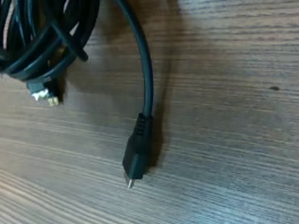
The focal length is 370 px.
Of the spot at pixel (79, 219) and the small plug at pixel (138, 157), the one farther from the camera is the spot at pixel (79, 219).
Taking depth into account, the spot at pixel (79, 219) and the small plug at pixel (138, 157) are 11.2 cm apart.
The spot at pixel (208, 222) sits 22.3 cm from the camera.
